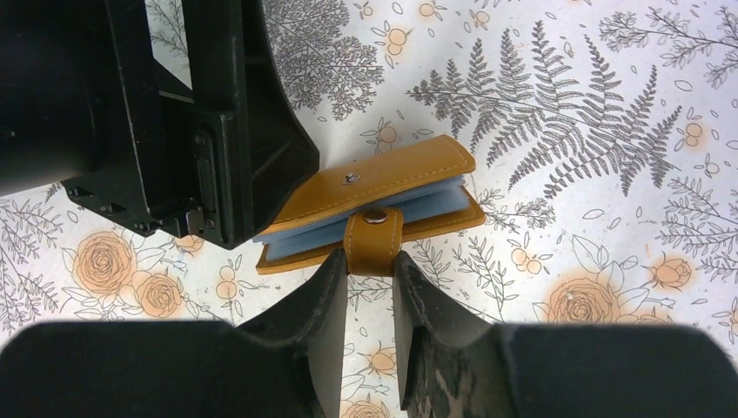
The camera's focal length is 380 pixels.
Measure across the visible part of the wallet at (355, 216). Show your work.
True size ≈ 9.5 cm
Edges: (264, 244), (463, 185)
Size in pixels = sqrt((463 - 264)^2 + (244 - 185)^2) = 208 px
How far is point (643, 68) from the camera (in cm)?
21.8
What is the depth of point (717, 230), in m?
0.21
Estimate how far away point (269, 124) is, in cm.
15.2
